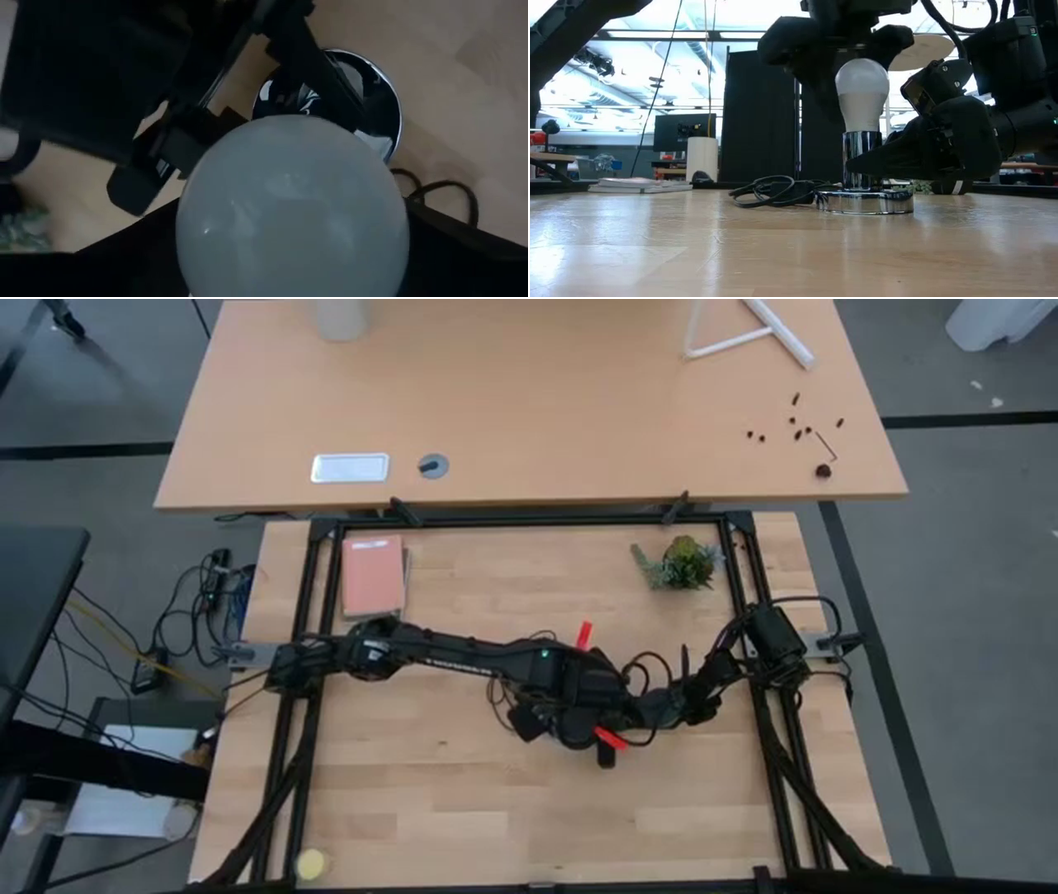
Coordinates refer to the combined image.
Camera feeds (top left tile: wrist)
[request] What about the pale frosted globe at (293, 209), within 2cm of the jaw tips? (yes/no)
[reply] no
